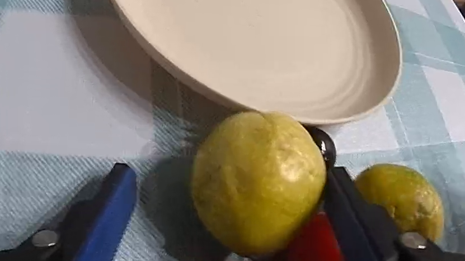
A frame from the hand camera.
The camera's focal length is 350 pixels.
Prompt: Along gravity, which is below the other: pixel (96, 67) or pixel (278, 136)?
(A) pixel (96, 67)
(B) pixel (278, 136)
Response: (A)

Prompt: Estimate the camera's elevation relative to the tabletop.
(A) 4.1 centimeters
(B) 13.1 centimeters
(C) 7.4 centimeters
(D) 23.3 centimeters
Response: (B)

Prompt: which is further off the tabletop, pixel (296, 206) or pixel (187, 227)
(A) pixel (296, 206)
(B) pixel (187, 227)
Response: (A)

